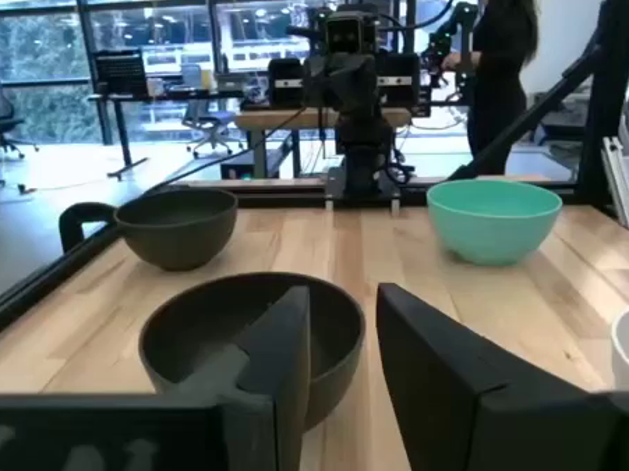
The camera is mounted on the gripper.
What side-to-side motion aligns the claw with the teal-green bowl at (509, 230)? In cm, please.
=> 21.6 cm right
How far is the teal-green bowl from me, looking through this camera? In cm, please.
=> 48.5 cm
